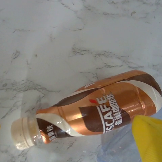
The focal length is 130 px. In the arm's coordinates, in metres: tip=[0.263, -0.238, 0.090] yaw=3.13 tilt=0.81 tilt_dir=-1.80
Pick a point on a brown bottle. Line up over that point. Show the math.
Brown bottle: at (98, 108)
Going straight down, the gripper lands at: (56, 120)
Gap right in the picture ~ 0.039 m
Gap up in the picture ~ 0.012 m
Picture right, in the arm's axes = (cos(yaw), sin(yaw)) = (cos(3.13), sin(3.13)) = (-1.000, 0.012)
Picture up, in the arm's axes = (-sin(yaw), cos(yaw)) = (-0.012, -1.000)
Move = gap right * picture right + gap up * picture up = 0.039 * (-1.000, 0.012) + 0.012 * (-0.012, -1.000) = (-0.039, -0.012) m
Goal = tip + move = (0.263, -0.238) + (-0.039, -0.012) = (0.224, -0.250) m
Length of the move = sqrt((-0.039)**2 + (-0.012)**2) = 0.041 m
Lined up already (within 0.02 m)? 0.041 >= 0.02, so no
